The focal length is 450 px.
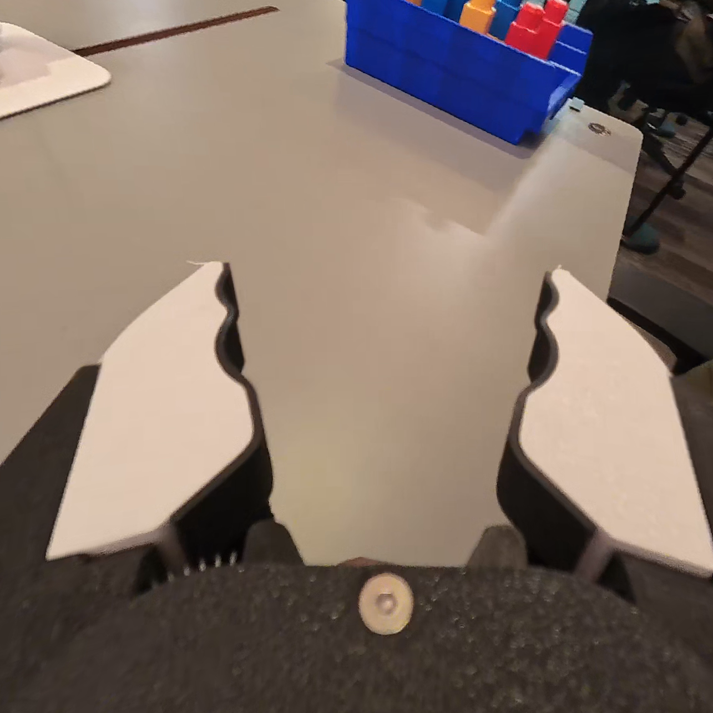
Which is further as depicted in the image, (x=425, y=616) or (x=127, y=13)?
(x=127, y=13)

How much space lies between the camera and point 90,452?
7.5 centimetres

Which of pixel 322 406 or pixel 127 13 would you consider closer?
pixel 322 406

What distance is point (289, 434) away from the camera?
0.864 ft

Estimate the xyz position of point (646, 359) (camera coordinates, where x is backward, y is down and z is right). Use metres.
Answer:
(-0.086, 0.000, 0.059)

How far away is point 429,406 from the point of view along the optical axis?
28.7 centimetres

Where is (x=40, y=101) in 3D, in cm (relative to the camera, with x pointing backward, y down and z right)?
(-39.4, -22.9, -28.0)

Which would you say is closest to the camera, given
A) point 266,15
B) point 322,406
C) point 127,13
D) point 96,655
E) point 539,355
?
point 96,655

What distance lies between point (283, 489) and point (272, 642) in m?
0.20

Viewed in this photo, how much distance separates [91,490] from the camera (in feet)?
0.23

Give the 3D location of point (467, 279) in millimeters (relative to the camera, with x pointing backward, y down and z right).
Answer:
(-360, -66, 93)

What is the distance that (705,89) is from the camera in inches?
57.55

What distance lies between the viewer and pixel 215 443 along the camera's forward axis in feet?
0.25

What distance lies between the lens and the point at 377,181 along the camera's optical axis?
16.52 inches

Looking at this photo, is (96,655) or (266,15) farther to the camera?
(266,15)

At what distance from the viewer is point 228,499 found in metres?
0.07

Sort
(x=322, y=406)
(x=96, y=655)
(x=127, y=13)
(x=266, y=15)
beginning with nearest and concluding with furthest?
(x=96, y=655)
(x=322, y=406)
(x=127, y=13)
(x=266, y=15)

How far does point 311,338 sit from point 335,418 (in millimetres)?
59

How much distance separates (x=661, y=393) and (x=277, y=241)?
1.016 feet

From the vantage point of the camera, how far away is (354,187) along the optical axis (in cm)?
40.8

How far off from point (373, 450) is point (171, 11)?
2.127 ft

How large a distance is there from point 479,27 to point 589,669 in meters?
0.60

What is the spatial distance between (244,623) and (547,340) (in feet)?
0.24
